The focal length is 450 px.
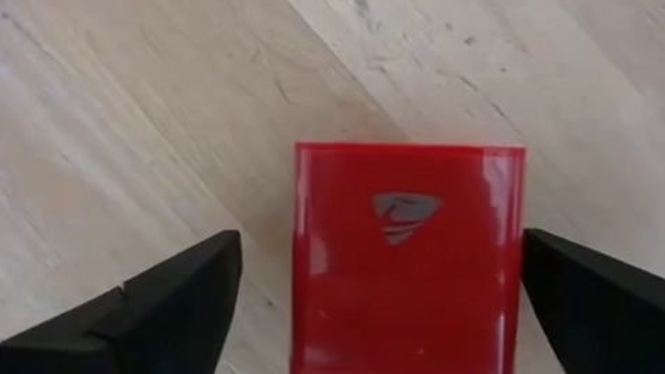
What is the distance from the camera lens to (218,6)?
10.8 cm

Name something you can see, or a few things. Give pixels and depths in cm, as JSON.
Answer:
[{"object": "red block", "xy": [407, 271], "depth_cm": 8.7}]

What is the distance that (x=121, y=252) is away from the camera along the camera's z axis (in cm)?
11.9

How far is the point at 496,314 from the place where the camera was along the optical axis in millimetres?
86

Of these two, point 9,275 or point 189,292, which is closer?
point 189,292

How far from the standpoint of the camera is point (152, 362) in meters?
0.07

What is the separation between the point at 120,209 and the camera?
0.387 feet

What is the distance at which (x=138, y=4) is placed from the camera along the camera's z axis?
0.11 metres

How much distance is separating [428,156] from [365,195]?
0.56 inches

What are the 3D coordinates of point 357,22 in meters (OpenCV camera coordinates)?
(0.006, -0.039, 0.105)

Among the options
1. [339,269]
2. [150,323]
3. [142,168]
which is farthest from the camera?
[142,168]

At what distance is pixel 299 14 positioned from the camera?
0.11m

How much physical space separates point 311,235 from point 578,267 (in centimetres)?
5.0

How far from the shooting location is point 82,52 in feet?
0.37

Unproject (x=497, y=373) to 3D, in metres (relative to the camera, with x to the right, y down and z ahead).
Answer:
(0.032, 0.036, 0.087)

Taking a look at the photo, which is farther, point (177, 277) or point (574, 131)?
point (574, 131)

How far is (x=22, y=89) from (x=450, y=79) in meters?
0.11

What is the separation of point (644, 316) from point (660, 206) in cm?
4.7
